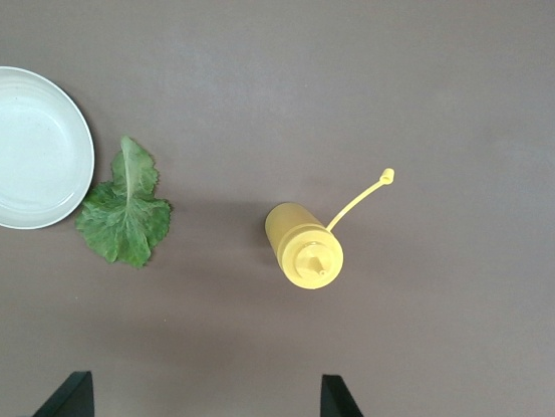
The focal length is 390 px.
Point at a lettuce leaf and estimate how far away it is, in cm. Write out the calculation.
Location: (120, 221)
Opposite edges: (101, 255), (155, 168)
Apparent span = √((155 - 101)² + (255 - 168)²) = 102 px
Physical span ≈ 14.3 cm
Depth = focal length × physical span / apparent span = 390 × 14.3 / 102 = 54.7 cm
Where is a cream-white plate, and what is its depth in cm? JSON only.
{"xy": [14, 145], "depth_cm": 50.0}
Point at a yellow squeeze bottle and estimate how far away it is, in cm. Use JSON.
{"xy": [308, 251], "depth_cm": 37.6}
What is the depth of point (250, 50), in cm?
48.3
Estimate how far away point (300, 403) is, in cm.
61.6
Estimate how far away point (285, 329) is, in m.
0.582
